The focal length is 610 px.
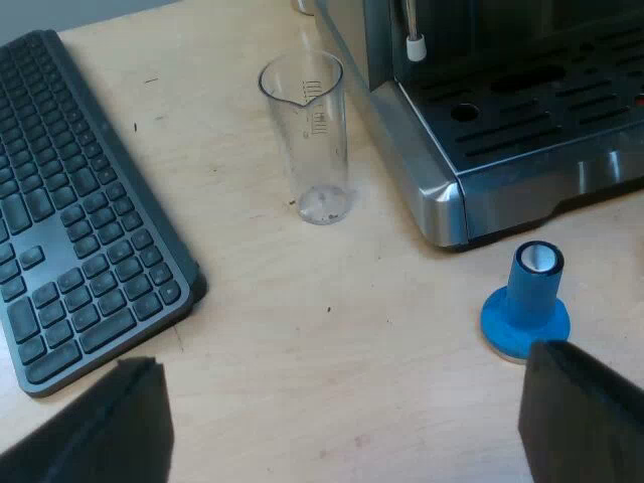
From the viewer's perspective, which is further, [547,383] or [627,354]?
[627,354]

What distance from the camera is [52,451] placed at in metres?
0.082

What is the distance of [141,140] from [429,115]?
26.1 centimetres

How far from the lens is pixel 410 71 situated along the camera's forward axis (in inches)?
17.71

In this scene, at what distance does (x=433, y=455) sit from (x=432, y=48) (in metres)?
0.282

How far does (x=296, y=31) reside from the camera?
62.2 cm

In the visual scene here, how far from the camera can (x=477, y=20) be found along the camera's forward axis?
439 millimetres

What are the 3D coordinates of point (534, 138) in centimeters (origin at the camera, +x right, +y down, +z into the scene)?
(13.2, -7.7, 39.7)

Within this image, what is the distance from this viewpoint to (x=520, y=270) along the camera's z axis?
1.047ft

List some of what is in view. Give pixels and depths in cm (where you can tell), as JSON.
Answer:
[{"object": "dark keyboard", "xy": [82, 200], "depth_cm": 47.3}, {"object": "clear measuring glass", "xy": [307, 135]}, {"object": "bare wooden table", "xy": [301, 342], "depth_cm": 38.6}, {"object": "blue tamper", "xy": [525, 302], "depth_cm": 33.3}, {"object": "espresso machine", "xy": [523, 131], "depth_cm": 40.2}]

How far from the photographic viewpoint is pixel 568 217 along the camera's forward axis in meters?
0.424

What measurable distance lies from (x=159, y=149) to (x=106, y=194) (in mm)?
76

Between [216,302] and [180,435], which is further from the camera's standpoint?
[216,302]

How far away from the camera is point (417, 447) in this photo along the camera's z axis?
0.335 meters

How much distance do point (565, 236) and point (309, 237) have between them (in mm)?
175

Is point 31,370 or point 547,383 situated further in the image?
point 31,370

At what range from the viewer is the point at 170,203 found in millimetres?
483

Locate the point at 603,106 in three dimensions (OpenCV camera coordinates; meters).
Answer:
(0.181, -0.100, 0.408)
